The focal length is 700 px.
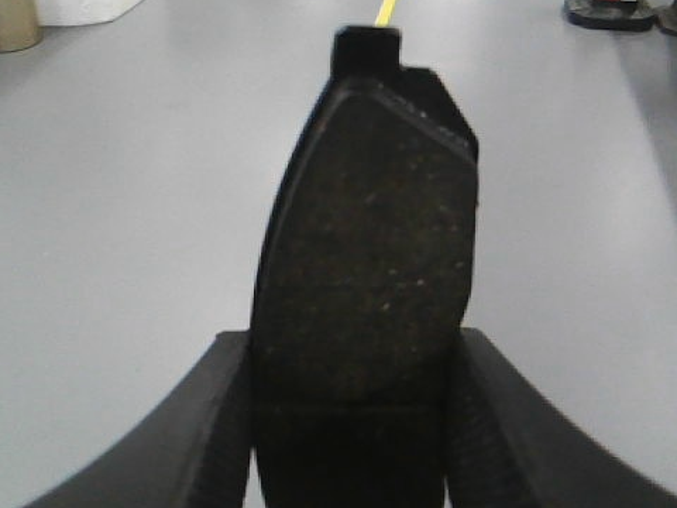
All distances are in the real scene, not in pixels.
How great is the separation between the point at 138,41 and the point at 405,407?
304.8 centimetres

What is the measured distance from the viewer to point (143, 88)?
2.538m

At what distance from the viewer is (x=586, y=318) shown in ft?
5.274

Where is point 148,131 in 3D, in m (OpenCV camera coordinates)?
(-0.622, -0.401, 2.275)

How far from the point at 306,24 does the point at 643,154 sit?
1581mm

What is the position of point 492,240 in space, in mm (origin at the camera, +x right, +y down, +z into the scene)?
(407, -36, 1836)

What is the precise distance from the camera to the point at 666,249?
181.8cm

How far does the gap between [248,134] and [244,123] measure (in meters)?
0.081

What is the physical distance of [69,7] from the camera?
9.823 ft

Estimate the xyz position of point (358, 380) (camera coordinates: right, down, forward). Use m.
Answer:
(0.004, 0.022, 0.124)

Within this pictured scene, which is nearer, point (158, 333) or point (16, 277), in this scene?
point (158, 333)

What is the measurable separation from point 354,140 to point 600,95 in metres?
2.669

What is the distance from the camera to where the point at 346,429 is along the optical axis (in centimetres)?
12.8

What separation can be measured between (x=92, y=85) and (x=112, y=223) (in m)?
0.930

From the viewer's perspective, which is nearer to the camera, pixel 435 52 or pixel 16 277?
pixel 16 277

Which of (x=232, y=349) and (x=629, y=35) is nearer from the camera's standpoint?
(x=232, y=349)

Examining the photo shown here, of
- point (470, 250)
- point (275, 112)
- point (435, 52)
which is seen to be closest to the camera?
point (470, 250)

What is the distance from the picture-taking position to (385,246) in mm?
116

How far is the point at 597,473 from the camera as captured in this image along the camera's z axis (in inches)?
3.36

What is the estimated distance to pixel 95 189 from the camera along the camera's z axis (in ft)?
6.579

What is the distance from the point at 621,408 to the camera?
1405mm

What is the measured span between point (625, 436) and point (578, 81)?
1678 mm

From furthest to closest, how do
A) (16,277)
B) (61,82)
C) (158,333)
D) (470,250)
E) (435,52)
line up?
1. (435,52)
2. (61,82)
3. (16,277)
4. (158,333)
5. (470,250)
